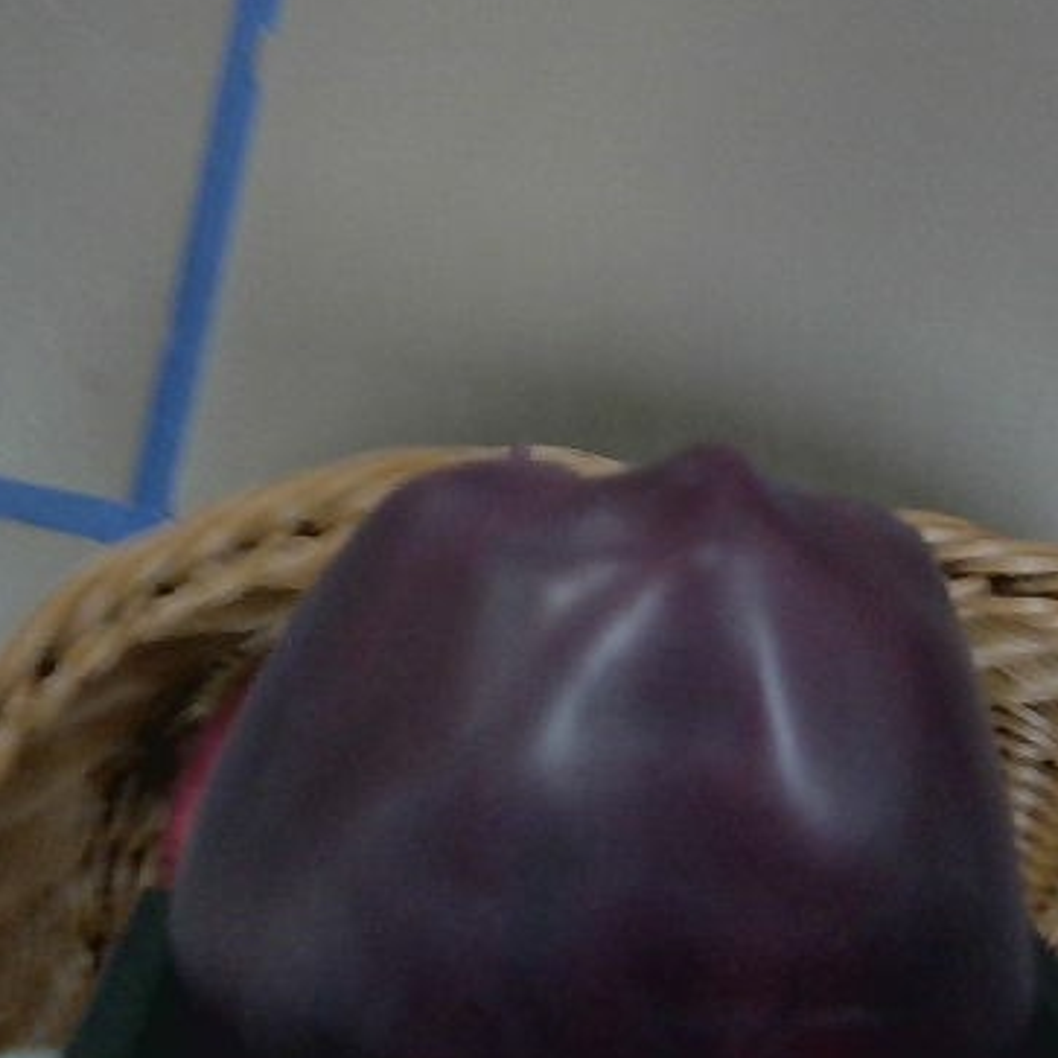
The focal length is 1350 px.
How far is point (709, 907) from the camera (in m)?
0.139
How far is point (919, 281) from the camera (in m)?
0.322
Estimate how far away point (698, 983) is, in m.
0.139
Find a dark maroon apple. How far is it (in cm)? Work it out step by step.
Location: (601, 835)
Opposite edges: (208, 795), (1001, 795)
Size in pixels = 1001 - 208 = 793 px
Actual size: about 9.0 cm
Depth = focal length * actual size / size in pixels = 1350 * 9.0 / 793 = 15.3 cm
